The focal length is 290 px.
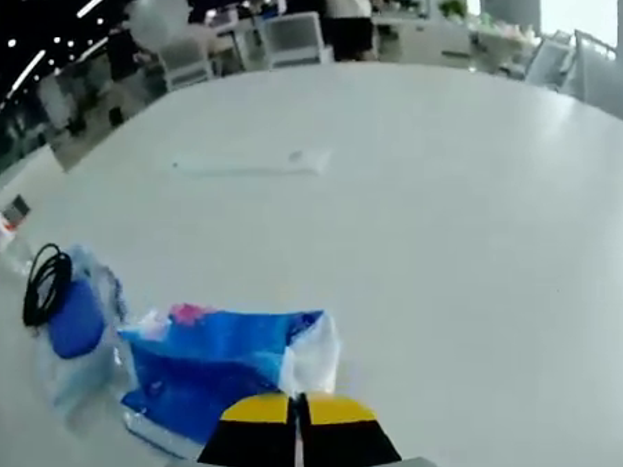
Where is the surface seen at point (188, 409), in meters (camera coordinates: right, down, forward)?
(-0.066, 0.093, 0.126)

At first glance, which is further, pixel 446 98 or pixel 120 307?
pixel 446 98

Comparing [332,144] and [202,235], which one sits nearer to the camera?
[202,235]

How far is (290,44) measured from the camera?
189.9cm

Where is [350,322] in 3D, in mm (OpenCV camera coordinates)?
(27, 60, 191)

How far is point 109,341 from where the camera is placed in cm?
18.5

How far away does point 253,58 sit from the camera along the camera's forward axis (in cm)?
355.1

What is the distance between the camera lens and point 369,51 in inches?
83.76

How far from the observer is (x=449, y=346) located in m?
0.166

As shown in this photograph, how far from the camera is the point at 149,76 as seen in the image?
2579mm

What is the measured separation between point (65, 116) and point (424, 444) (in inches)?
217.63

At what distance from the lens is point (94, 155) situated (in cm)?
61.9

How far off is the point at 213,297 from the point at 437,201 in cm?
22.3

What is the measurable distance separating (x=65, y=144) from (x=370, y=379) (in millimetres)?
5535

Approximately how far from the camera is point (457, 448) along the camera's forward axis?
117 millimetres

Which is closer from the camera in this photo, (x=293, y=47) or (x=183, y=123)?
(x=183, y=123)

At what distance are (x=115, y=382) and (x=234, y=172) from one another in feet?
0.913
